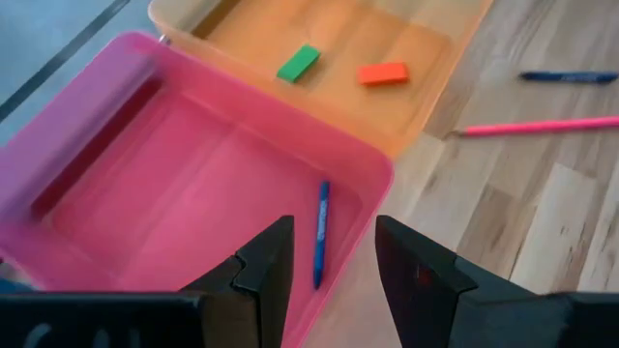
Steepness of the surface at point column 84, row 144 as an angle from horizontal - 81 degrees
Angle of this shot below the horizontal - 69 degrees
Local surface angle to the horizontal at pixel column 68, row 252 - 4 degrees
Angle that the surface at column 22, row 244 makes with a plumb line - 12 degrees
